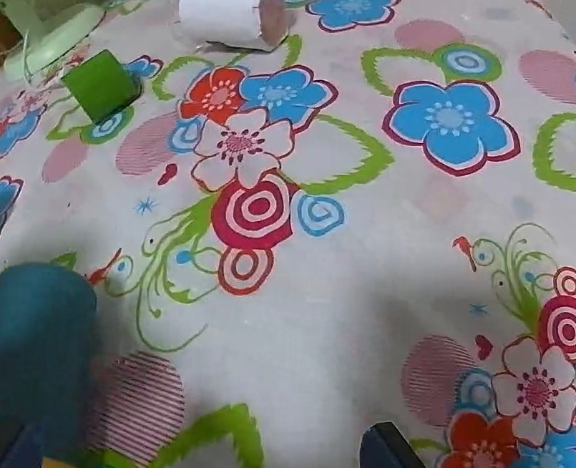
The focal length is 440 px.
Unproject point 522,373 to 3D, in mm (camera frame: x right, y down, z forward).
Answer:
(97, 50, 154)

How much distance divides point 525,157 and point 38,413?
26.9 centimetres

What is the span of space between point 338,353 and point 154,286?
0.104 metres

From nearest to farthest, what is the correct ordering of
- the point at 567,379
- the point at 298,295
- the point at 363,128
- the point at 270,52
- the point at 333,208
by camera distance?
the point at 567,379 < the point at 298,295 < the point at 333,208 < the point at 363,128 < the point at 270,52

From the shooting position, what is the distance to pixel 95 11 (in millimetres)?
524

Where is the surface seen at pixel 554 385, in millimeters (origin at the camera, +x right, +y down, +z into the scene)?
(111, 54, 148)

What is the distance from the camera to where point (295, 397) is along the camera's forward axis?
17.1 centimetres

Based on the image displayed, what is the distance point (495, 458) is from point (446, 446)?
0.068 feet

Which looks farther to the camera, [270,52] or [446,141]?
[270,52]

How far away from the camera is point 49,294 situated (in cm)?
17.6

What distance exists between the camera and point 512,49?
10.75 inches

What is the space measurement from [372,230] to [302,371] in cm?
7.5

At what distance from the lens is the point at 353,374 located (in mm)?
171

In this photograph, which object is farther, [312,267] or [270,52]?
[270,52]

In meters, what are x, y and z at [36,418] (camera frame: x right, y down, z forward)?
(-0.101, 0.073, 0.145)

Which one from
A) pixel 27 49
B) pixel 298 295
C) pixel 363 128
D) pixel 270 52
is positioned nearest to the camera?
pixel 298 295

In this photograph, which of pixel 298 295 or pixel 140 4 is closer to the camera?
pixel 298 295

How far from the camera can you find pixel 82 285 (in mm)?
194

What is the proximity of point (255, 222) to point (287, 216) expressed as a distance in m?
0.017

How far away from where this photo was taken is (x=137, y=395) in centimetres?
18.8

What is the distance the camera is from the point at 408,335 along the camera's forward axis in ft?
0.578

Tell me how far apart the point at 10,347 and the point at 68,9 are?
0.594 m

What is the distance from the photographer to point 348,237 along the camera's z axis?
21.1cm
